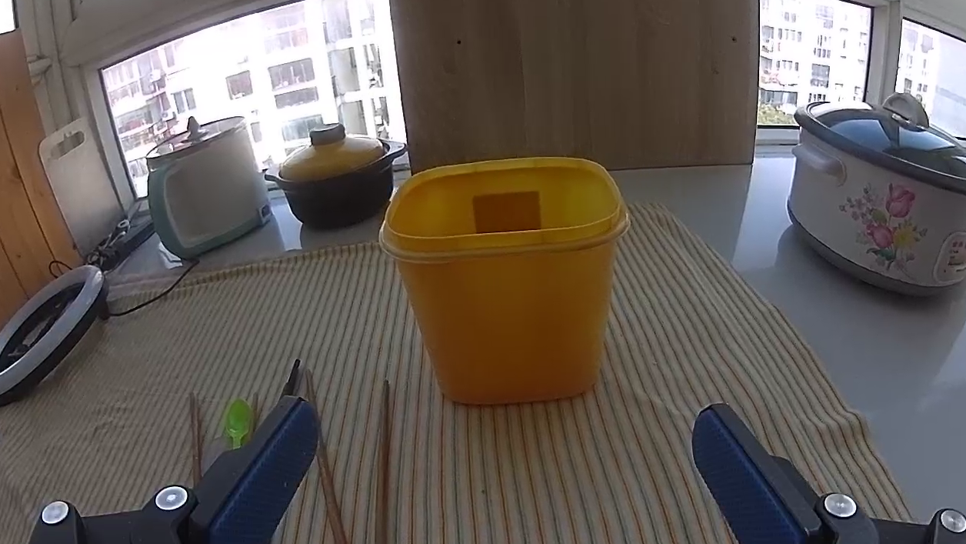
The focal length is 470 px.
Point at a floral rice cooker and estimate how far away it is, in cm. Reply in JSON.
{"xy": [891, 208], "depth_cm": 33.2}
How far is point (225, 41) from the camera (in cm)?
63.5
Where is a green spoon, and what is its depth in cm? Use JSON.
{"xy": [237, 422], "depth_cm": 30.9}
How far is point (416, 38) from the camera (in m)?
0.59
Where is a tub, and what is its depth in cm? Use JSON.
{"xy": [505, 276], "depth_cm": 25.5}
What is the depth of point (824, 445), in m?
0.26
